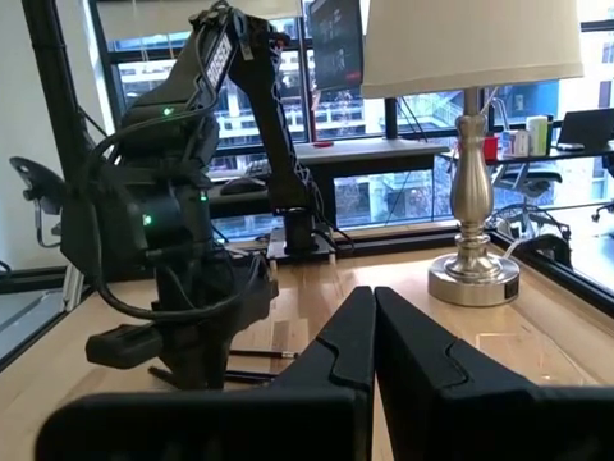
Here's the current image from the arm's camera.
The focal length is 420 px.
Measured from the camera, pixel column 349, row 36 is 1207 mm away.
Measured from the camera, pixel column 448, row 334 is 75 mm away.
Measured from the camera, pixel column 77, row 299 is 692 mm away.
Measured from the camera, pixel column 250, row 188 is 1181 mm away.
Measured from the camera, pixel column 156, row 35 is 3426 mm away.
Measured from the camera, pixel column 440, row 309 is 536 mm away.
